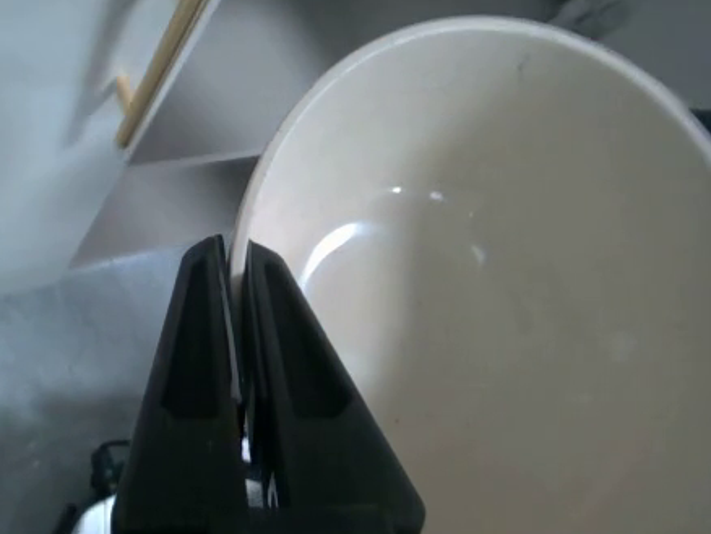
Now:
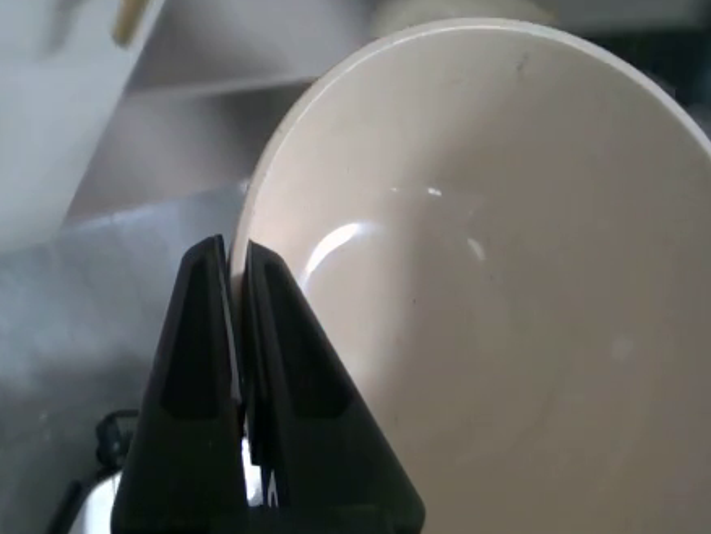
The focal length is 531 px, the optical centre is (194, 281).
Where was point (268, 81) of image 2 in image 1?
[251, 155]
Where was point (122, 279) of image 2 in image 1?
[120, 319]
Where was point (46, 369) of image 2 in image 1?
[46, 401]
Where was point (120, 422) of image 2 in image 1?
[113, 451]
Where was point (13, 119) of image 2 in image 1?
[31, 192]
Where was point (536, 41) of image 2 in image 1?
moved
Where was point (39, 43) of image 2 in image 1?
[57, 141]
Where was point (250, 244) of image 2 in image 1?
on the gripper
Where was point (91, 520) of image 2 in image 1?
out of view
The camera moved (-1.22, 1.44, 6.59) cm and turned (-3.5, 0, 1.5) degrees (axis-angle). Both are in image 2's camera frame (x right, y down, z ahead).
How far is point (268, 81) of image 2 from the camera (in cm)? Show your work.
Match in image 1: (251, 155)
Lens distortion: small
Corrected for the turn = (251, 155) rotated by (3.5, 0, -1.5) degrees = (248, 119)
Disparity in y = 119 - 81 = 38 px
Pixels from centre = 119 - 281 = -162 px
Depth = (focal length · move down - pixels from centre · move ahead) / disparity = (531 · 1.44 - (-162) · 6.59) / 38 = (764.64 - (-1067.58)) / 38 = 1832.22 / 38 = 48.2 cm
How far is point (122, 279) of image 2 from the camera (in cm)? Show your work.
Match in image 1: (120, 319)
Lens distortion: small
Corrected for the turn = (120, 319) rotated by (3.5, 0, -1.5) degrees = (121, 288)
Disparity in y = 288 - 279 = 9 px, too small to triangulate
Estimated depth ≈ 81.7 cm
